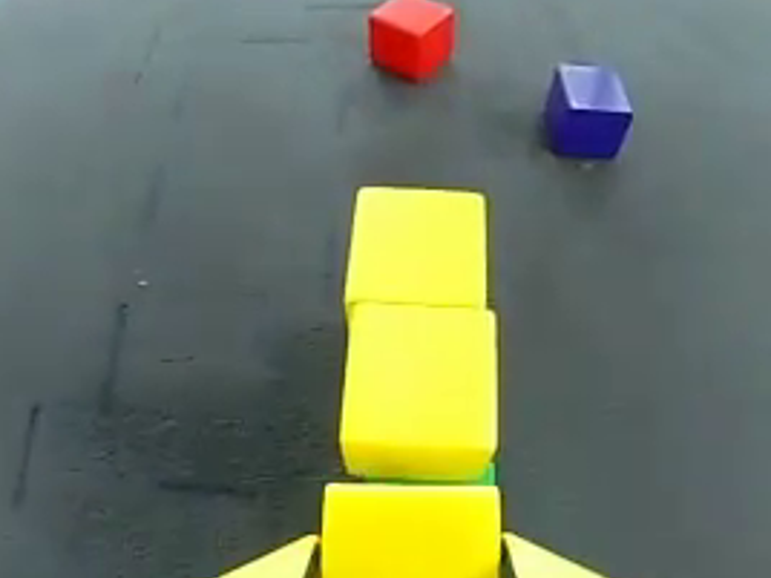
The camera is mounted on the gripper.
Question: nearer the camera? the red cube seen at (409, 30) or the end yellow cube seen at (421, 242)
Answer: The end yellow cube.

Question: teleop here, will the end yellow cube seen at (421, 242) fit between the pads at 0.056 m open?
Answer: Yes.

Question: Could you estimate how far the purple cube seen at (588, 102) is from the camera?
Answer: 0.242 m.

Question: So how far is the red cube seen at (409, 30) from the purple cube seen at (588, 102)?
Answer: 0.090 m.

